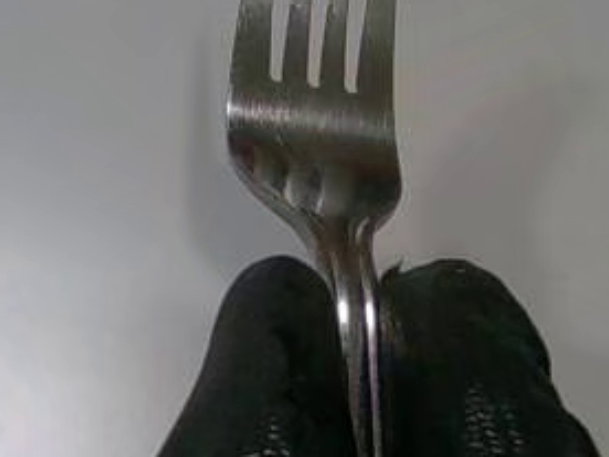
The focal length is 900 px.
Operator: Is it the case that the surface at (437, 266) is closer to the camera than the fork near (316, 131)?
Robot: Yes.
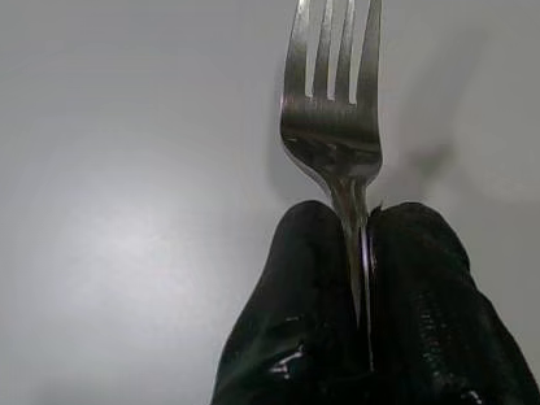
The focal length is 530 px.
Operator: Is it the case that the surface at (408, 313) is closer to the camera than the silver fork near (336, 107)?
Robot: Yes.
